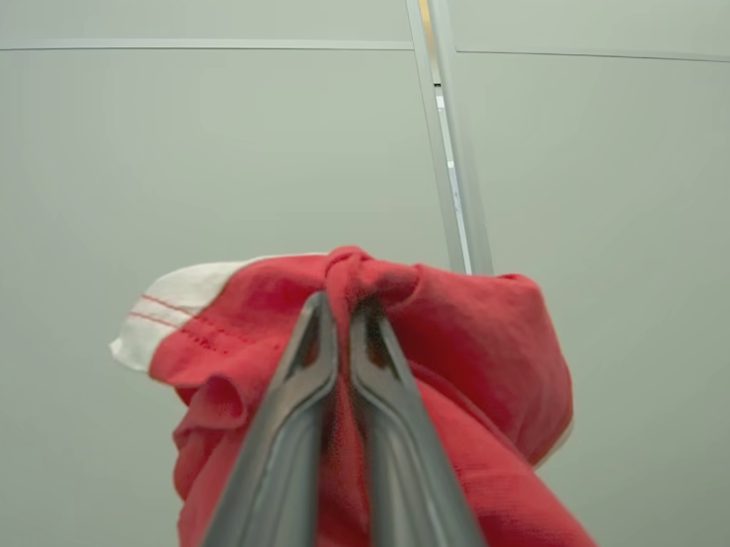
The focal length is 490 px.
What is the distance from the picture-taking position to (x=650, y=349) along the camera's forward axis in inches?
38.85

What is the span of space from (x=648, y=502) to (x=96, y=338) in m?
1.02

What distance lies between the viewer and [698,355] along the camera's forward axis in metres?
1.02

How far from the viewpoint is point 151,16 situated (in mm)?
785

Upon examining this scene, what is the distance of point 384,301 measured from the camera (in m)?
0.10

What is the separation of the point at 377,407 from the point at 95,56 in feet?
2.88

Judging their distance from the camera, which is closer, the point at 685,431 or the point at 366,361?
the point at 366,361

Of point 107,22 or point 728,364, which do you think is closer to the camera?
point 107,22

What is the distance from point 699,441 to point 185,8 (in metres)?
1.27

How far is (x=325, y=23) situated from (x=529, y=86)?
432 millimetres

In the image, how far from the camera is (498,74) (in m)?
0.99

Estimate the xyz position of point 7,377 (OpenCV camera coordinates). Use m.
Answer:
(-0.504, 0.147, 0.631)

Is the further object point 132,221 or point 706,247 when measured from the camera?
point 706,247

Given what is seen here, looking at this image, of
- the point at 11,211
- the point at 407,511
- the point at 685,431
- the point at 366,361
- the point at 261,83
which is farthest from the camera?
the point at 685,431

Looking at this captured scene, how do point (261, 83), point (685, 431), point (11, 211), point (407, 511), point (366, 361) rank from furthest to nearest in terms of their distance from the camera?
point (685, 431), point (261, 83), point (11, 211), point (366, 361), point (407, 511)

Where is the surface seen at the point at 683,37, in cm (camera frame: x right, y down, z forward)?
(73.9, -55.1, 115.9)

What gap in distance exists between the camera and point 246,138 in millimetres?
805

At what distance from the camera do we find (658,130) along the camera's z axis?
1.09 metres

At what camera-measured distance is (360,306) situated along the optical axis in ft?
0.32

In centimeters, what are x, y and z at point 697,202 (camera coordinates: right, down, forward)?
(72.1, -15.3, 108.8)

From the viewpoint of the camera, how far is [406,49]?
36.91 inches

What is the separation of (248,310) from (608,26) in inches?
50.16

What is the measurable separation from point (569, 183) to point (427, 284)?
3.253ft
